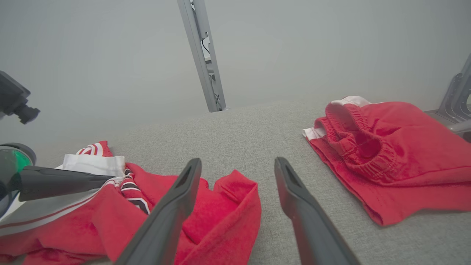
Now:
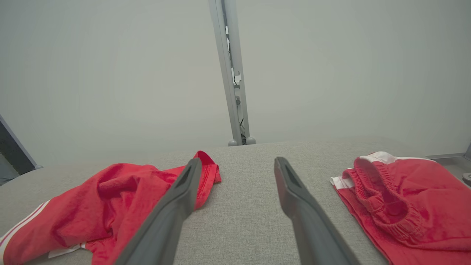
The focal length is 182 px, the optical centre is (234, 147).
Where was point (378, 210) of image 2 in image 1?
[350, 152]
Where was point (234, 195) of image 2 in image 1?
[201, 157]
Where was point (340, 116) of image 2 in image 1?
[317, 79]
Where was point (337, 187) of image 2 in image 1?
[310, 138]
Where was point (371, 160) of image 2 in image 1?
[342, 103]
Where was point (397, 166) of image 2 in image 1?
[371, 109]
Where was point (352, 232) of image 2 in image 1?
[324, 179]
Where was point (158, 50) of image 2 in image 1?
[112, 12]
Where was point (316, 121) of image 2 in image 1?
[293, 85]
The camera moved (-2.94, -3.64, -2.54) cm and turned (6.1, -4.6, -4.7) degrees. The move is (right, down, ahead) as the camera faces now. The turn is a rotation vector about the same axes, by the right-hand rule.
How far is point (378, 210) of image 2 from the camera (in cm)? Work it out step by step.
Match in image 1: (350, 152)
Lens distortion: small
With the camera's turn undone = (350, 152) rotated by (-6.1, 4.6, 4.7) degrees = (372, 183)
Shift in y = 183 - 210 = -27 px
Pixels from centre = 183 - 147 = 36 px
Depth = (focal length * move down - pixels from centre * move ahead) / shift = (182 * (-3.64) - 36 * (-2.54)) / (-27) = (-662.48 - (-91.44)) / (-27) = -571.04 / (-27) = 21.1 cm
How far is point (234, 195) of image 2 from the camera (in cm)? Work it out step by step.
Match in image 1: (201, 157)
Lens distortion: small
With the camera's turn undone = (201, 157) rotated by (-6.1, 4.6, 4.7) degrees = (214, 174)
Shift in y = 174 - 195 = -21 px
Pixels from centre = 174 - 147 = 27 px
Depth = (focal length * move down - pixels from centre * move ahead) / shift = (182 * (-3.64) - 27 * (-2.54)) / (-21) = (-662.48 - (-68.58)) / (-21) = -593.9 / (-21) = 28.3 cm
